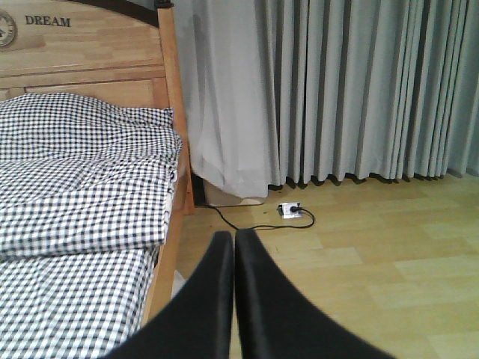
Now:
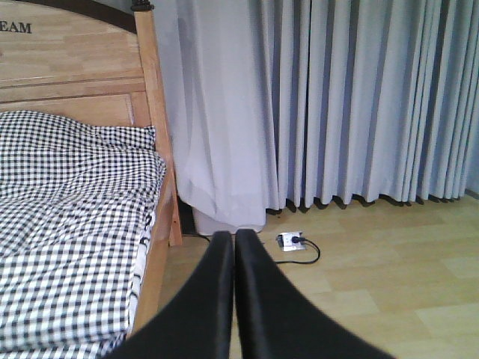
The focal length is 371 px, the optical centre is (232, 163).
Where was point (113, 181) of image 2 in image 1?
[140, 150]
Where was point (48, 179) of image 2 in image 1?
[86, 148]
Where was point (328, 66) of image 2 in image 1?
[324, 57]
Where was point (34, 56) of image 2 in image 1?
[72, 46]
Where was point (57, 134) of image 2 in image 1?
[91, 112]
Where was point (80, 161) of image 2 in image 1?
[112, 134]
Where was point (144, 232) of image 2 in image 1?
[169, 184]
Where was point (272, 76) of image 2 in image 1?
[274, 66]
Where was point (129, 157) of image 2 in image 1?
[152, 132]
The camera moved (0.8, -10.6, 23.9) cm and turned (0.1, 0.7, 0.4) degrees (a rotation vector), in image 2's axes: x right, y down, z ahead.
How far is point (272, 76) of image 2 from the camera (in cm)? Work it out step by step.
Match in image 1: (274, 66)
Lens distortion: small
Corrected for the turn = (274, 66) rotated by (-0.1, -0.7, -0.4) degrees = (269, 67)
Shift in y = 67 - 76 = -9 px, too small to triangulate
Depth ~ 167.5 cm
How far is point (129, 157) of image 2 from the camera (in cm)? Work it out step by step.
Match in image 1: (152, 132)
Lens distortion: small
Corrected for the turn = (152, 132) rotated by (-0.1, -0.7, -0.4) degrees = (147, 133)
Shift in y = 133 - 157 = -24 px
Pixels from centre = 133 - 163 = -30 px
Depth = (focal length * move down - pixels from centre * move ahead) / shift = (371 * (-10.6) - (-30) * 23.9) / (-24) = (-3932.6 - (-717)) / (-24) = -3215.6 / (-24) = 134.0 cm
